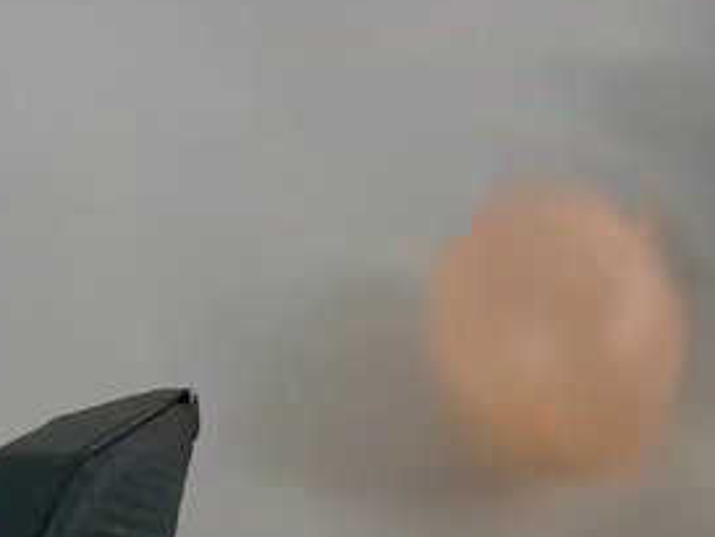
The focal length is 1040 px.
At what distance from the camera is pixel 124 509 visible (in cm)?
8.3

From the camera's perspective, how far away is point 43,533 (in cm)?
6.9

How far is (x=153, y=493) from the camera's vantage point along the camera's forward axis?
0.301 feet

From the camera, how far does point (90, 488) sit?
0.076m
